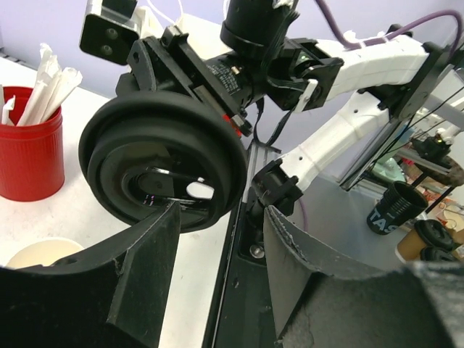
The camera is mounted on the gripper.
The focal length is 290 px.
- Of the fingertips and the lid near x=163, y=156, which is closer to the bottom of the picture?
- the fingertips
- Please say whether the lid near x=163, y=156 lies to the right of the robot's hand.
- no
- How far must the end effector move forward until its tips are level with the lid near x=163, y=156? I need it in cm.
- 1.4 centimetres
